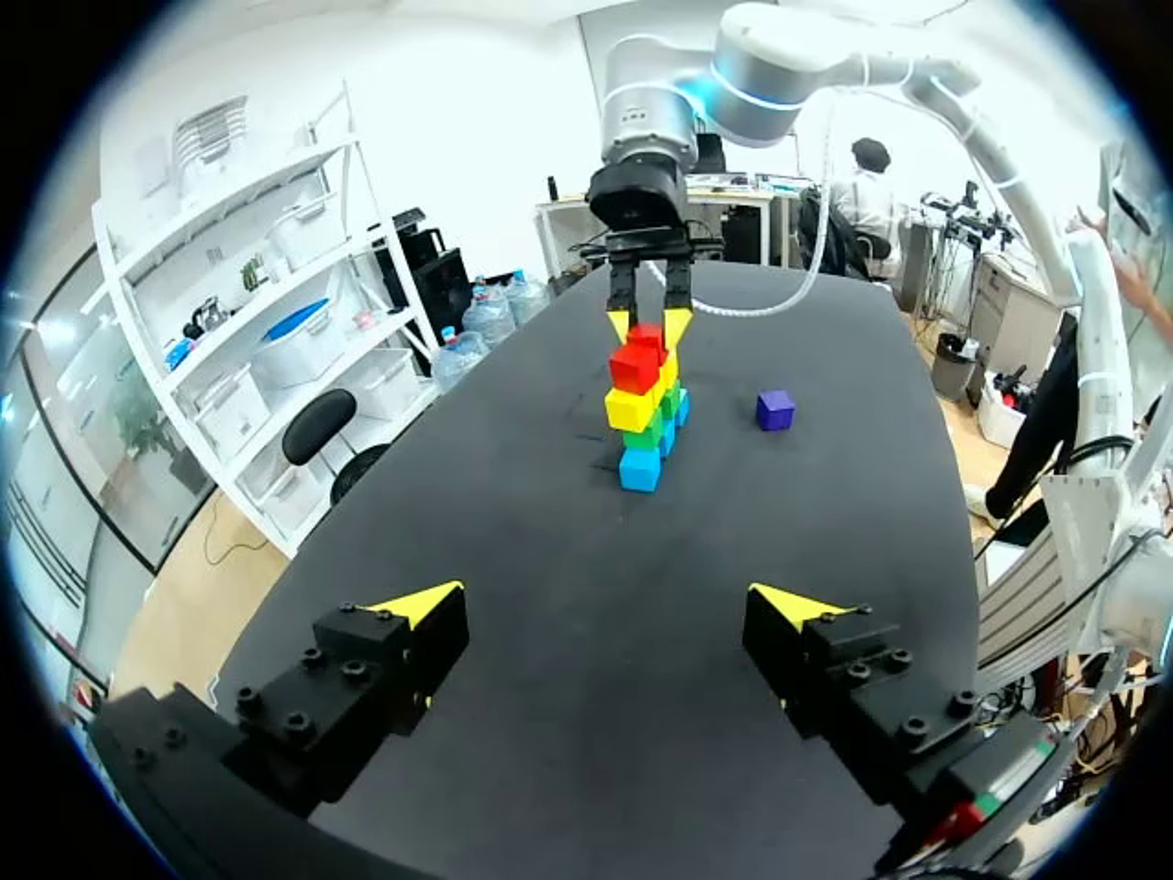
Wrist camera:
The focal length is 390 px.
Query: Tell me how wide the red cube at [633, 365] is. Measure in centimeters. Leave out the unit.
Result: 4.0
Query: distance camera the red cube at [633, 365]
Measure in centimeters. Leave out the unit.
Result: 30.1
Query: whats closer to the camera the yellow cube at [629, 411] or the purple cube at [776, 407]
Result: yellow cube
